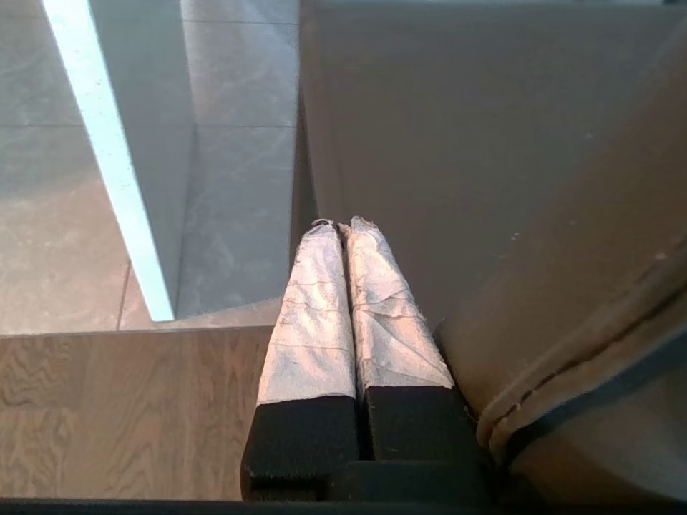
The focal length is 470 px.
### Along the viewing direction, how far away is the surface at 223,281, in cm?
It's roughly 90.7 cm from the lens.

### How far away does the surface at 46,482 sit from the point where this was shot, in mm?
I'd estimate 634 mm.

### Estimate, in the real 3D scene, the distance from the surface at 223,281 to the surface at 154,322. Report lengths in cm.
Roughly 15.3 cm.

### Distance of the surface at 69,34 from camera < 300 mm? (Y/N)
N.

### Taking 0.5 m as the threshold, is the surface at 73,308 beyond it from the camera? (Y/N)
Y.

